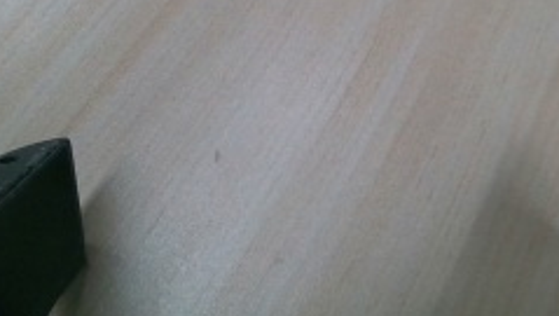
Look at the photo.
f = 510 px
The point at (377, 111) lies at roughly 0.110 metres from the camera.
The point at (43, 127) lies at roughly 0.108 metres from the camera.
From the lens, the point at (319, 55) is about 0.116 metres away.
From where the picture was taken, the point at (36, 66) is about 0.114 metres away.
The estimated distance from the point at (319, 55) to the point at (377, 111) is 0.019 metres.
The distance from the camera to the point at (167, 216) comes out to 0.101 metres.
